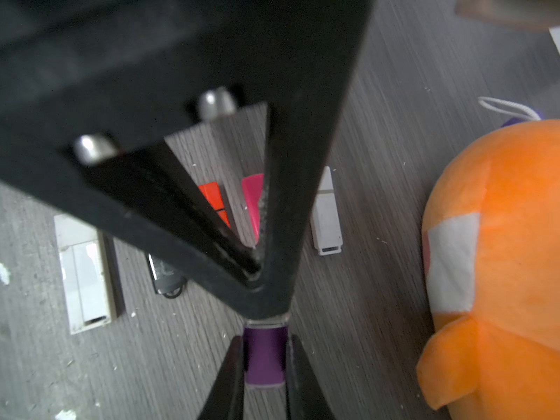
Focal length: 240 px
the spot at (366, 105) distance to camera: 191 millimeters
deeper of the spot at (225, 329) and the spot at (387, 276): the spot at (387, 276)
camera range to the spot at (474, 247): 116 millimeters
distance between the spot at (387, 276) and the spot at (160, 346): 148 millimeters
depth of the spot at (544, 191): 103 millimeters
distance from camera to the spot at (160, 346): 122 millimeters
